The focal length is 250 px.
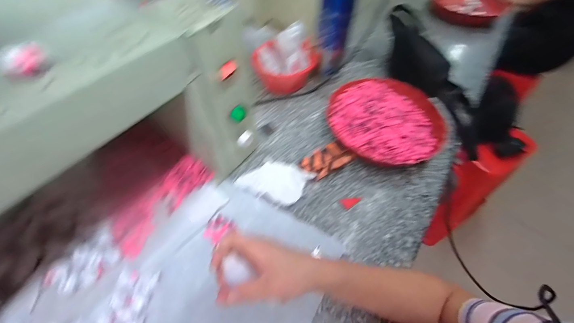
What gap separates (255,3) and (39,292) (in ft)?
2.584

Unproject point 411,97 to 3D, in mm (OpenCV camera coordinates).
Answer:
(290, -150, 591)

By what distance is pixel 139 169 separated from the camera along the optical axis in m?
0.470

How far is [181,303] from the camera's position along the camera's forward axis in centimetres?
37.4

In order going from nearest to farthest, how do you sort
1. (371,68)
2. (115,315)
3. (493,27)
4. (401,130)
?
(115,315) → (401,130) → (371,68) → (493,27)

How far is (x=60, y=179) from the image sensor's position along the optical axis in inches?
17.21

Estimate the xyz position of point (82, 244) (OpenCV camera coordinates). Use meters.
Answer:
(-0.318, 0.129, 0.395)

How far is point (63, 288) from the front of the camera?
14.15 inches

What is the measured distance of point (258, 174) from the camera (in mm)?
510

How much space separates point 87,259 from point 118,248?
4.1cm

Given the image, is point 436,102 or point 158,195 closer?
point 158,195

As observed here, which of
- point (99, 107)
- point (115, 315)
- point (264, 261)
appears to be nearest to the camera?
point (99, 107)

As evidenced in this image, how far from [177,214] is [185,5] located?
316mm

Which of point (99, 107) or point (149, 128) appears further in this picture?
point (149, 128)

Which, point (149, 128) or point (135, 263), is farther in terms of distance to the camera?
point (149, 128)

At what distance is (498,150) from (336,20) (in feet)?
2.328

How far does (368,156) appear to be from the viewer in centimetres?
50.8

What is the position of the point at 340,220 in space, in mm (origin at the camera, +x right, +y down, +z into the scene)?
(97, 107, 460)

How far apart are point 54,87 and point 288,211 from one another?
0.353 metres

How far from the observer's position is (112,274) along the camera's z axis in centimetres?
37.8

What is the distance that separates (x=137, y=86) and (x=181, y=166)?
24.0 centimetres

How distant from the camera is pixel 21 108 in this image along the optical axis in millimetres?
196

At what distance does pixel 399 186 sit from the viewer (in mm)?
497
